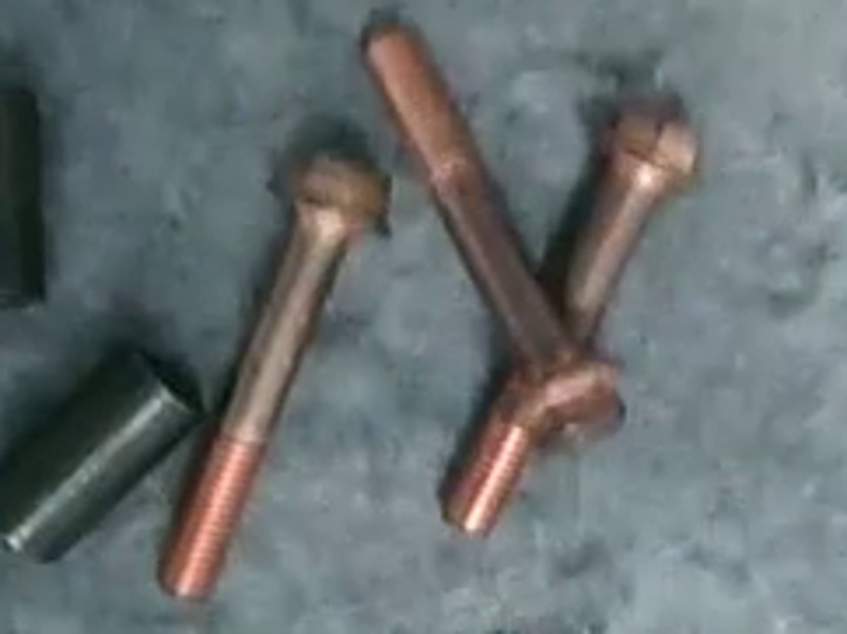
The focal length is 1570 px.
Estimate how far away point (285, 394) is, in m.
0.25
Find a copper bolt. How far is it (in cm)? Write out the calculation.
Location: (341, 197)
Edges: (197, 597), (352, 161)
Size in pixels = sqrt((352 - 197)^2 + (597 - 161)^2) = 463 px
Real size: about 7.3 cm
Distance = focal length * real size / size in pixels = 1570 * 7.3 / 463 = 24.8 cm
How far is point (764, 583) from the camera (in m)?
0.26
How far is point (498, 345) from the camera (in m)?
0.26
